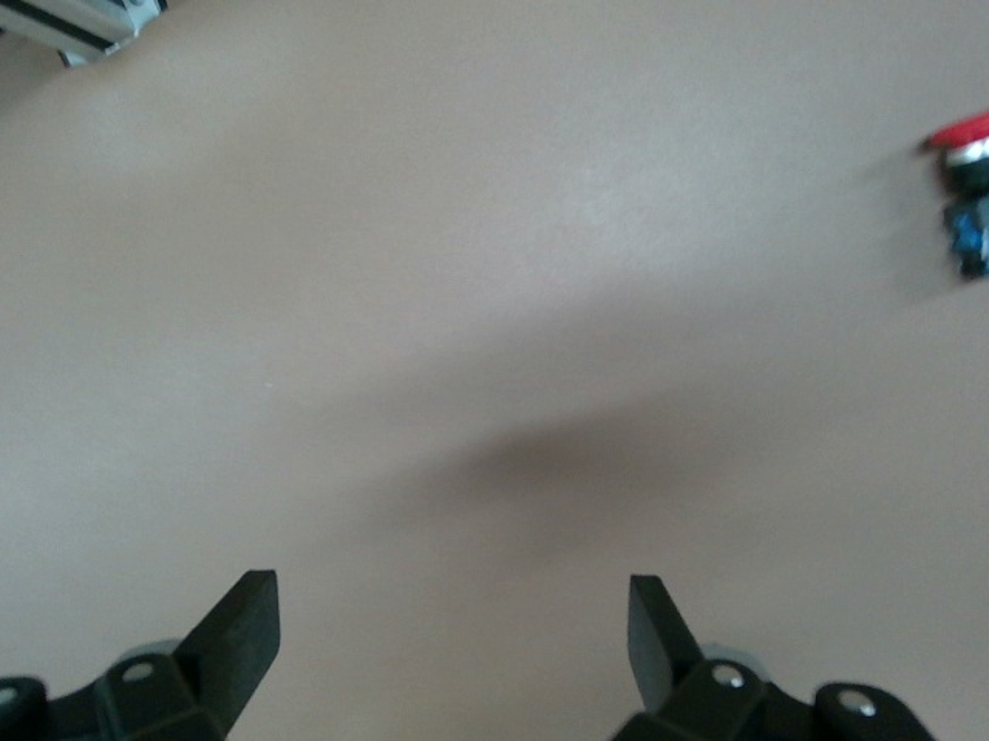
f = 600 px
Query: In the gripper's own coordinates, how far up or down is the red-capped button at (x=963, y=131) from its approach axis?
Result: up: 16.0 cm
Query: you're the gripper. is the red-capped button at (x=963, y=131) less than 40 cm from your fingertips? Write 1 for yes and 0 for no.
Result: 1
